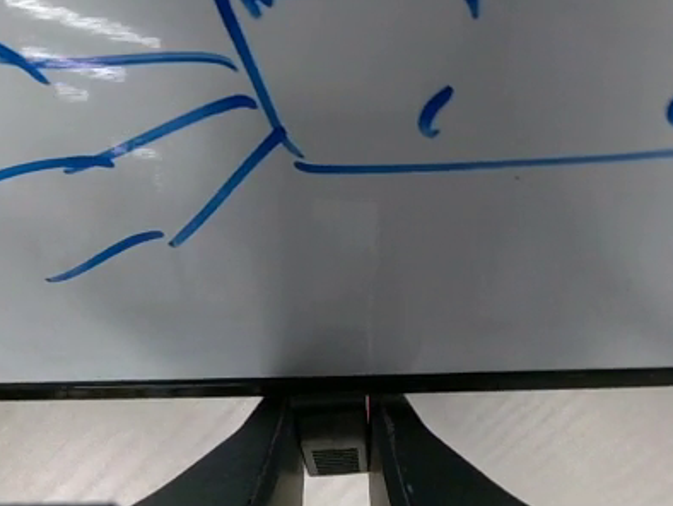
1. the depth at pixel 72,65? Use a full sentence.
From where the picture was taken, pixel 72,65 is about 2.9 inches away.
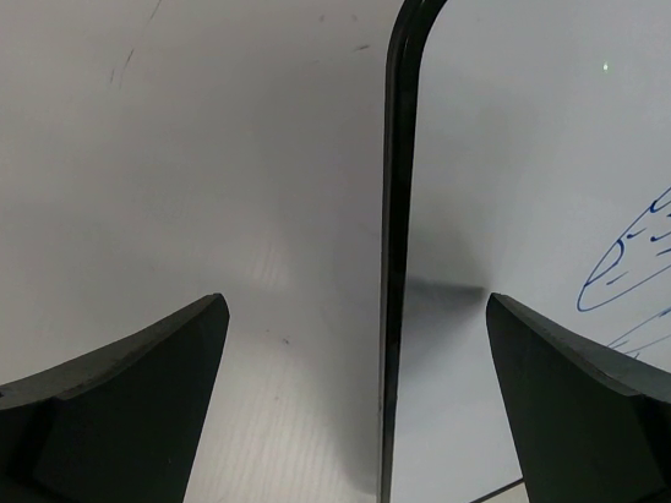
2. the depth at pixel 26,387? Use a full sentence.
From where the picture was taken, pixel 26,387 is about 3.2 inches away.
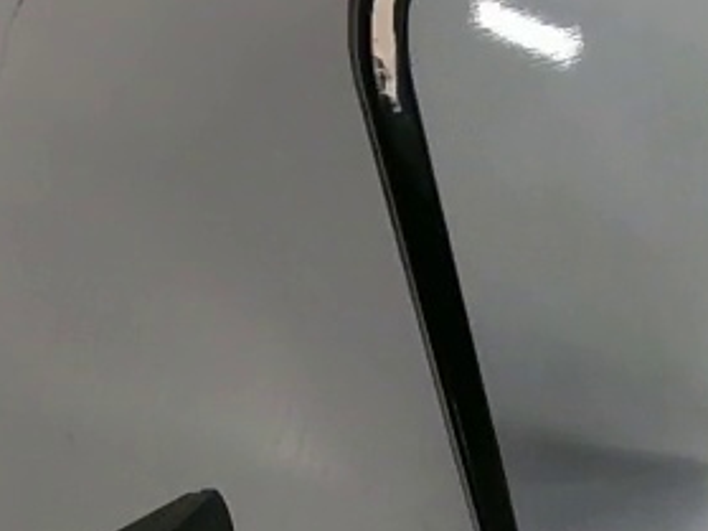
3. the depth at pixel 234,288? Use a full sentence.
From where the picture was taken, pixel 234,288 is about 10.7 inches away.
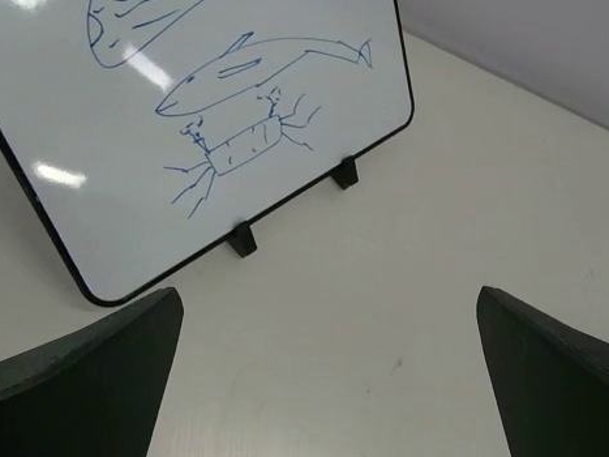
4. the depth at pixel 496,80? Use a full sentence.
From where the picture was taken, pixel 496,80 is about 29.4 inches away.
